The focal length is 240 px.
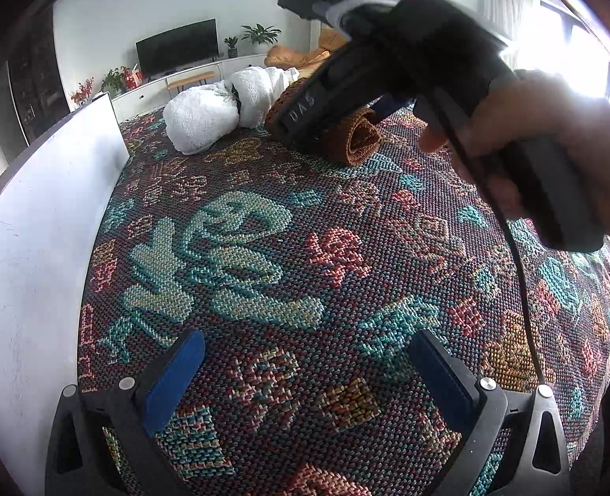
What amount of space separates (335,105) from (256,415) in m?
0.151

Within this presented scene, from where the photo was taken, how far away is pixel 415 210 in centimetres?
16.9

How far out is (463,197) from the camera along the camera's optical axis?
184 millimetres

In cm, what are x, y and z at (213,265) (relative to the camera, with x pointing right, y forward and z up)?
(-5.4, 13.7, -1.0)

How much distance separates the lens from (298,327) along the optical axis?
11.4 cm

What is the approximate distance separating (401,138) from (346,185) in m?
0.131

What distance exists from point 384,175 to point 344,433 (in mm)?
190

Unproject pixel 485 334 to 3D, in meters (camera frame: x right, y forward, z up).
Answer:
(0.105, 0.105, -0.048)

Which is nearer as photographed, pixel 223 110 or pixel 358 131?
pixel 358 131

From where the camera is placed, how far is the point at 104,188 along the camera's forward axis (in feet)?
0.580

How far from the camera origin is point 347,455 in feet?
0.241

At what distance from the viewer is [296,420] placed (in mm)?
85

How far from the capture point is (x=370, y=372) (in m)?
0.099

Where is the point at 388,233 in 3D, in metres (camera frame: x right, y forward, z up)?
(0.055, 0.154, 0.010)

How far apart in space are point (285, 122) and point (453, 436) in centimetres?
19.3

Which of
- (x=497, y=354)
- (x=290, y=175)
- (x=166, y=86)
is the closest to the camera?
(x=497, y=354)

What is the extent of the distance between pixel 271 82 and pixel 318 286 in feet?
0.737

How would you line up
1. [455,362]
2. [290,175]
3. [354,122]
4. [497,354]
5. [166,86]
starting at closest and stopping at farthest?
[455,362]
[497,354]
[354,122]
[290,175]
[166,86]

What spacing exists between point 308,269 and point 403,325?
0.060 metres

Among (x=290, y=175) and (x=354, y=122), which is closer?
(x=354, y=122)

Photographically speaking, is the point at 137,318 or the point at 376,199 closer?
the point at 137,318

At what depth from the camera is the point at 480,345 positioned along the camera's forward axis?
10.1cm

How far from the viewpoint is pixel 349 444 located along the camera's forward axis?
7.7 centimetres
